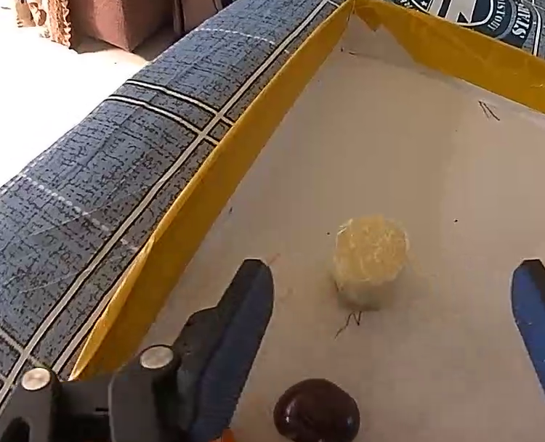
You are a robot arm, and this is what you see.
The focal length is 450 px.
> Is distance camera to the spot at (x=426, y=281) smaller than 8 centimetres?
no
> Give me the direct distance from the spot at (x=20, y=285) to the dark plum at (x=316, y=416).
roughly 13.5 centimetres
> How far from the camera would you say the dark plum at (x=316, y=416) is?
roughly 14.1 centimetres
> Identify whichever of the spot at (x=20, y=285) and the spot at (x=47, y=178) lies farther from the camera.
the spot at (x=47, y=178)
